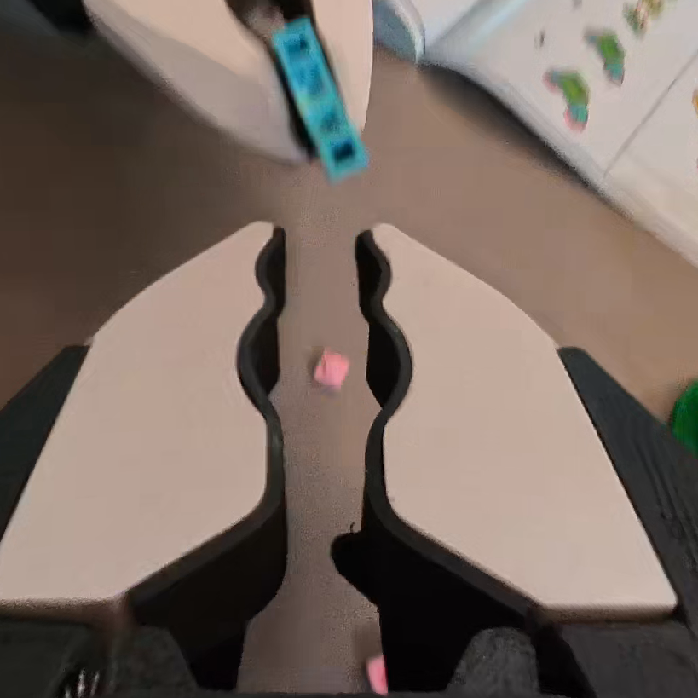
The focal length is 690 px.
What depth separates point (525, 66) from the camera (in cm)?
23.2

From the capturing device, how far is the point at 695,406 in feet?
0.68

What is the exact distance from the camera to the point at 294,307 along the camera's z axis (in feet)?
0.66

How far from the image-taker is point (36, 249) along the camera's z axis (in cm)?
19.5

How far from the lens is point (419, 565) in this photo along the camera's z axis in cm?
7.2

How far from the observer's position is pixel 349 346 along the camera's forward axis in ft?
0.66

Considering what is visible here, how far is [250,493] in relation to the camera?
7.6 centimetres

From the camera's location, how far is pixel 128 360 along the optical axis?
9.2 cm

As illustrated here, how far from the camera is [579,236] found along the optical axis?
22.7cm
